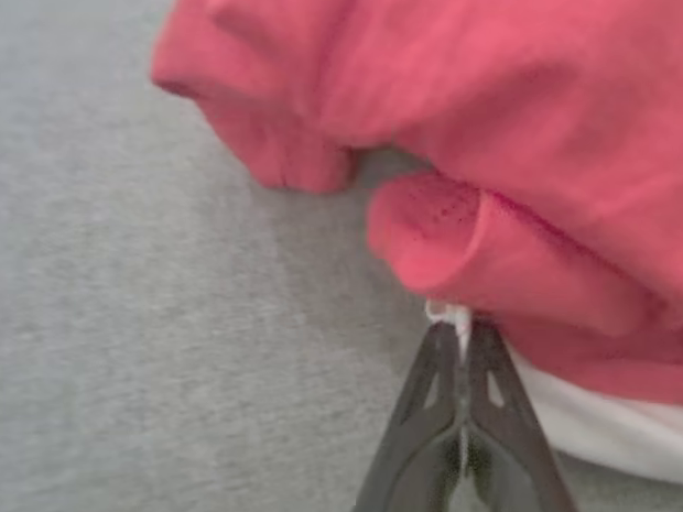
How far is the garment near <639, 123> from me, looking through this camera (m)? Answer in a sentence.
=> The garment near <639, 123> sits 0.075 meters from the camera.
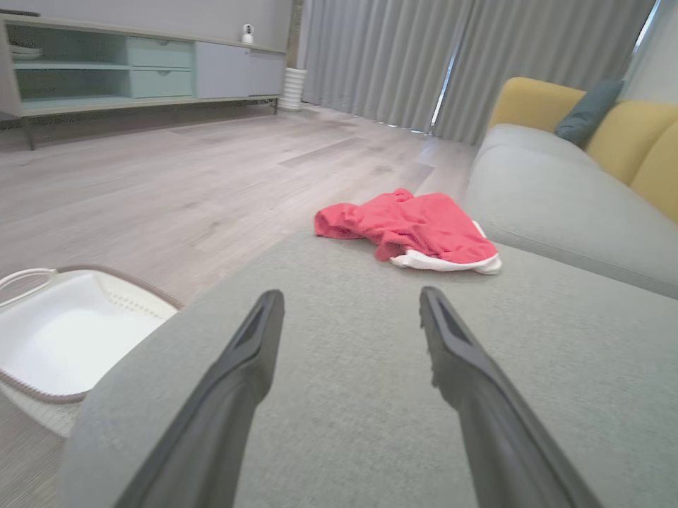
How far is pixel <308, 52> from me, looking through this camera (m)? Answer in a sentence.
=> Pixel <308, 52> sits 3.851 meters from the camera.
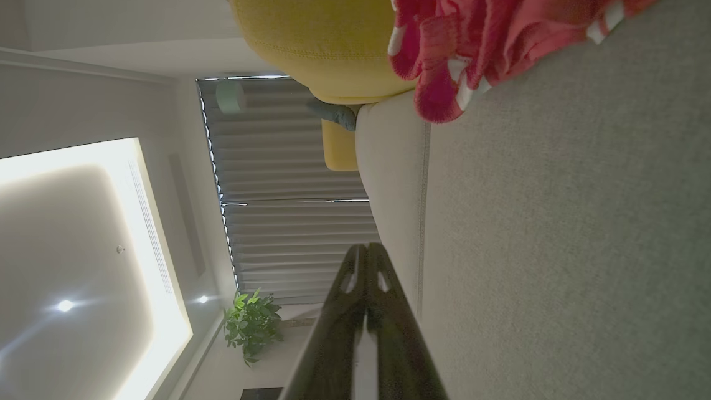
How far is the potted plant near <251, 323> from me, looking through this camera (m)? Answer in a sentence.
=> The potted plant near <251, 323> sits 3.411 meters from the camera.
